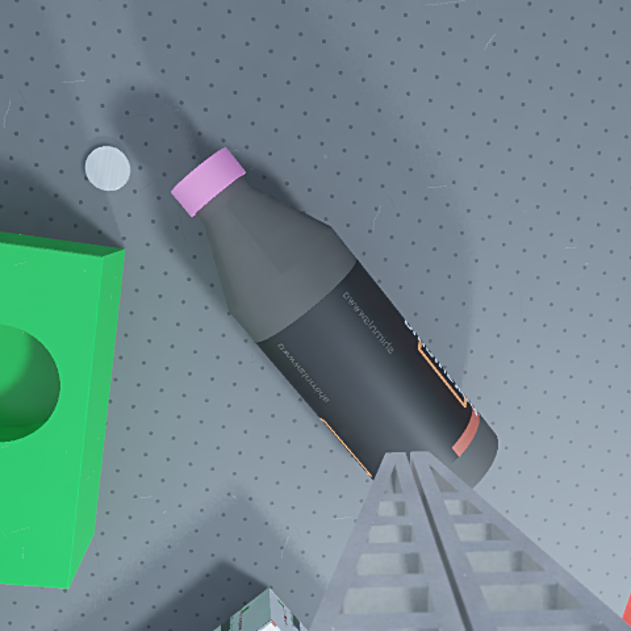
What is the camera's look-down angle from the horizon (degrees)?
79 degrees.

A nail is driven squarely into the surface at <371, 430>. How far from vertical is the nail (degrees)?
27 degrees.

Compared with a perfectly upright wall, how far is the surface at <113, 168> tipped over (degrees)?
90 degrees.

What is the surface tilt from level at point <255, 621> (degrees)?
90 degrees.

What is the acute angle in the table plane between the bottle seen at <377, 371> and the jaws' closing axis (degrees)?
53 degrees.

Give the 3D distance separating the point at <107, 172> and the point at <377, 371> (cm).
15 cm.

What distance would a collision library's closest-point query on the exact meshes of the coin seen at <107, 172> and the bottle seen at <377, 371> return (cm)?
3 cm.

